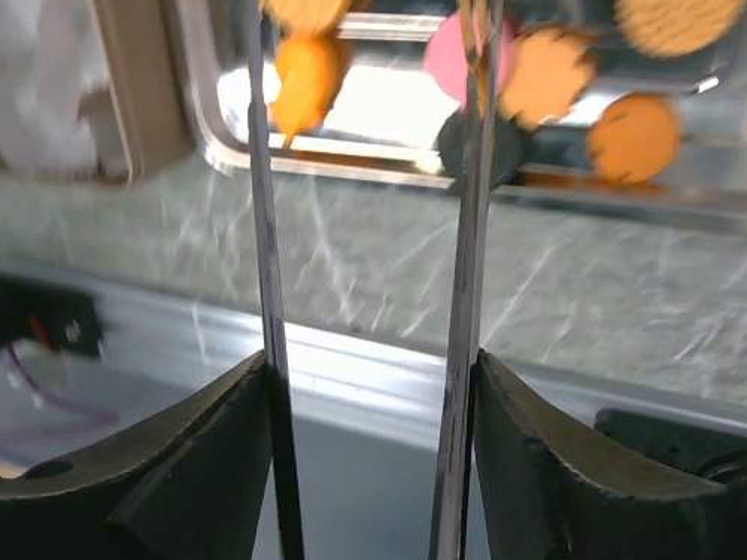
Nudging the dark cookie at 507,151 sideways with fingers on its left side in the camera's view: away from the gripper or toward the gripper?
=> Away from the gripper.
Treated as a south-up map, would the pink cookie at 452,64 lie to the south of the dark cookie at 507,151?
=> Yes.
